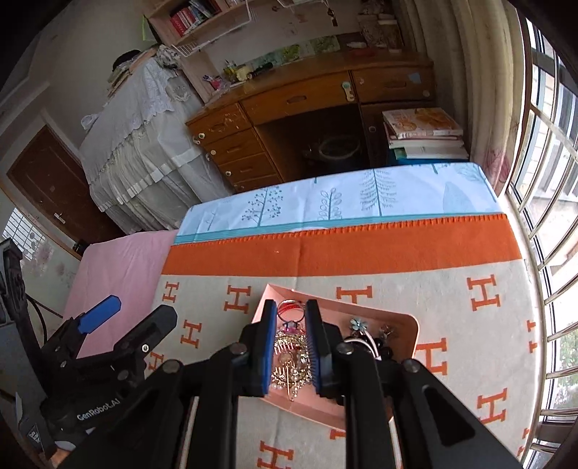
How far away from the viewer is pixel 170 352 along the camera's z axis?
317 millimetres

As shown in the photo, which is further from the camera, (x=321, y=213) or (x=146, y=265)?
(x=146, y=265)

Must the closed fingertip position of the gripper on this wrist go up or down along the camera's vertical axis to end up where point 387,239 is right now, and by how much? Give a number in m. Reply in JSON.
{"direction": "up", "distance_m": 0.049}

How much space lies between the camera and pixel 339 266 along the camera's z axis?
0.952 ft

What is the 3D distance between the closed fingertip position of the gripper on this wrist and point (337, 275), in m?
0.17

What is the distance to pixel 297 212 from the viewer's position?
371mm

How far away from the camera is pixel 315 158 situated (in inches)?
45.75

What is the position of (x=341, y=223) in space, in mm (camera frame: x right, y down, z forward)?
(78, -37, 326)

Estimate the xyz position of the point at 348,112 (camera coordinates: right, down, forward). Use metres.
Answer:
(0.291, -0.675, 0.915)

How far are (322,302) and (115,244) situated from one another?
1.24m

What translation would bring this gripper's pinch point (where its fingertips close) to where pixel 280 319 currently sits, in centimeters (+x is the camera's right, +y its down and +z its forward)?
(-1.4, 5.6, 14.7)

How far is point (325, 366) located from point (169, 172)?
1.38 meters

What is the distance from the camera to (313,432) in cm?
18.7

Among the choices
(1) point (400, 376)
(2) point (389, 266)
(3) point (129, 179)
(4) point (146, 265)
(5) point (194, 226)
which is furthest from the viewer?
(3) point (129, 179)

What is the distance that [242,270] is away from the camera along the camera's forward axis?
348mm

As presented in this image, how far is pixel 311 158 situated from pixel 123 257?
112.2cm

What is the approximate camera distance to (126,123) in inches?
37.01

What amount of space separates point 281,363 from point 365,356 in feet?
0.63

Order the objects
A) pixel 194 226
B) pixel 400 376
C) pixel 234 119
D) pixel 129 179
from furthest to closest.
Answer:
pixel 129 179 > pixel 234 119 > pixel 194 226 > pixel 400 376

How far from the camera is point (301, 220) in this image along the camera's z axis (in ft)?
1.18

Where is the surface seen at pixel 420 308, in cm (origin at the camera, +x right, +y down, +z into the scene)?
(15.3, 7.1, 21.9)

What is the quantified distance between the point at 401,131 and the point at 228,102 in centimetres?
74.7

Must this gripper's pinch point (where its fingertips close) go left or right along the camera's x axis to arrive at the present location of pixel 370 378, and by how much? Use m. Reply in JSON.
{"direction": "right", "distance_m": 0.024}

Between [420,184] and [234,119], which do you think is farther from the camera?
[234,119]

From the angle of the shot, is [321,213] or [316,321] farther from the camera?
[321,213]

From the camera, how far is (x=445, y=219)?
0.26 m

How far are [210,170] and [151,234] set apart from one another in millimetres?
629
